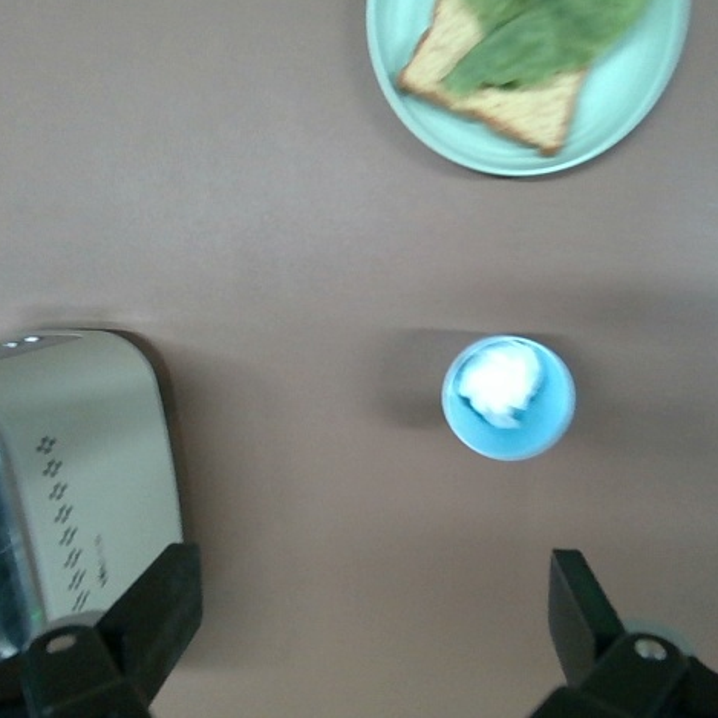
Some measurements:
Which edge of the white tissue seen at (498,381), right or left as the camera sees it, should a person grab to hold it at the end nearest the gripper?
[A] right
[B] left
[B] left
If I rotate the picture 270 degrees clockwise, is the gripper below or above the sky-blue cup seen at (547,418)?
[A] above
[B] below
[B] below
Pushing the sky-blue cup seen at (547,418) leftward: does that bring it nearer the image centre?
[A] no
[B] yes
[B] yes
Suppose the planner mirrors the frame horizontally. Which side, right or left, holds the white tissue seen at (498,381)?
[A] right
[B] left
[B] left
